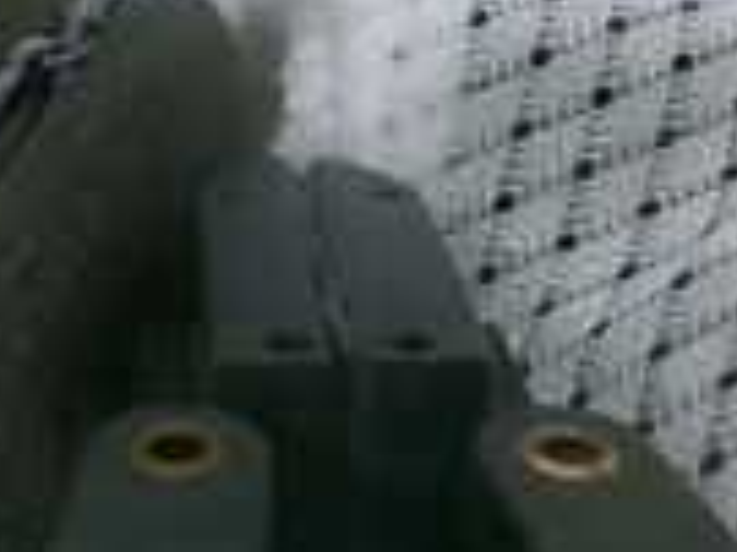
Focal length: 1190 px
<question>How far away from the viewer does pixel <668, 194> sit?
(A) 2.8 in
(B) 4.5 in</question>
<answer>(B) 4.5 in</answer>
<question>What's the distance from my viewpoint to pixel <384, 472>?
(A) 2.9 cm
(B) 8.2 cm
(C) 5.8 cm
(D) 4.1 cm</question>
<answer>(B) 8.2 cm</answer>
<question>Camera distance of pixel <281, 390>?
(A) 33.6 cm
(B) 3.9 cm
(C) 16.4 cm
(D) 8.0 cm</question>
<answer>(D) 8.0 cm</answer>
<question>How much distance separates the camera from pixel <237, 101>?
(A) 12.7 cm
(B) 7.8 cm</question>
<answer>(A) 12.7 cm</answer>
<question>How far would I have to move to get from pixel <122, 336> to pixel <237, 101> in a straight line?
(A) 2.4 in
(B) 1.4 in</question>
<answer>(B) 1.4 in</answer>
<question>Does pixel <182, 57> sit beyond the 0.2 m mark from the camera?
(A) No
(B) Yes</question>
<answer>(A) No</answer>
